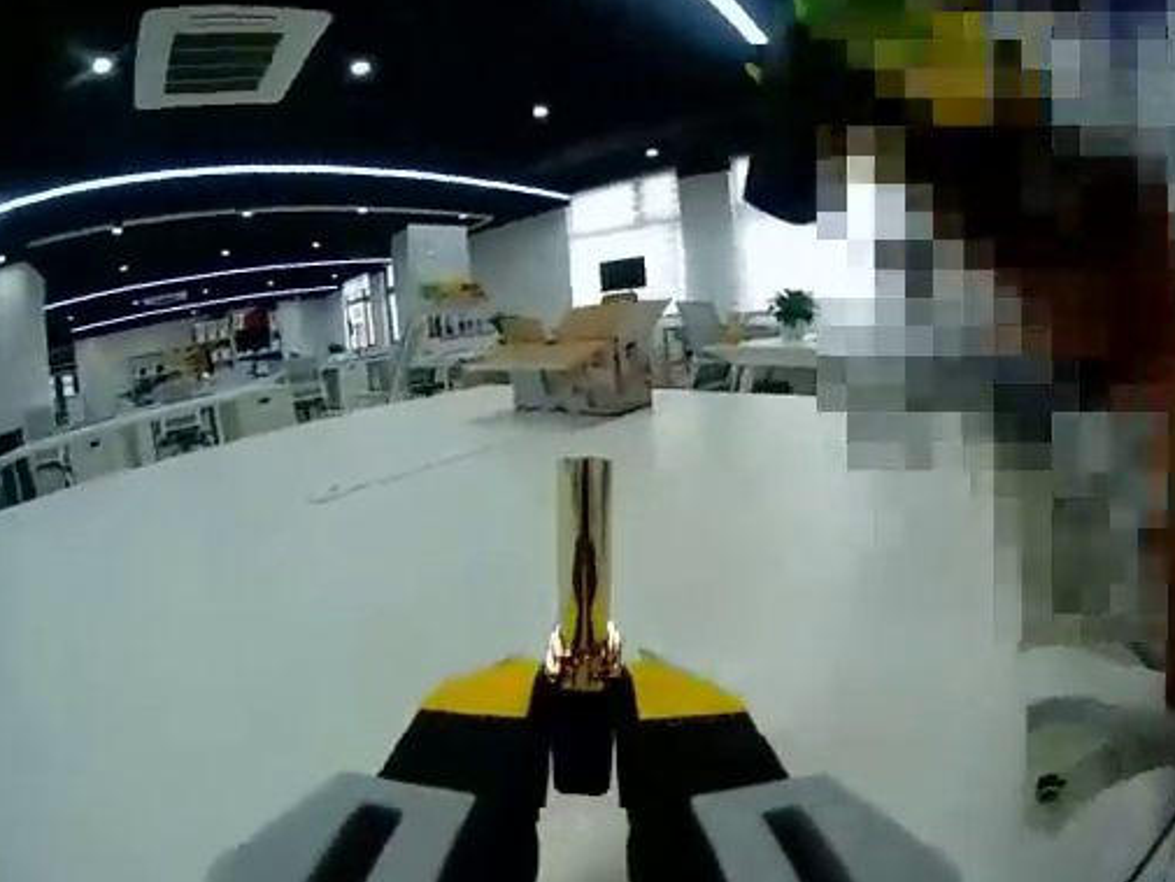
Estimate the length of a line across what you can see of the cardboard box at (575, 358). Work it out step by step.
Physical size: about 27.4 cm
Opposite edges: (487, 358), (650, 358)
Size in pixels = 650 - 487 = 163 px
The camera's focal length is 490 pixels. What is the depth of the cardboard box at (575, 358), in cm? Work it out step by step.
Depth = focal length * physical size / size in pixels = 490 * 27.4 / 163 = 82.4 cm
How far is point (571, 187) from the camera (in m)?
5.32
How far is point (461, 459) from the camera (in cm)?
58.6
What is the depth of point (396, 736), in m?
0.16
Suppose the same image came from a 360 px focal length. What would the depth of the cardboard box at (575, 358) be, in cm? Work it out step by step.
Depth = focal length * physical size / size in pixels = 360 * 27.4 / 163 = 60.5 cm
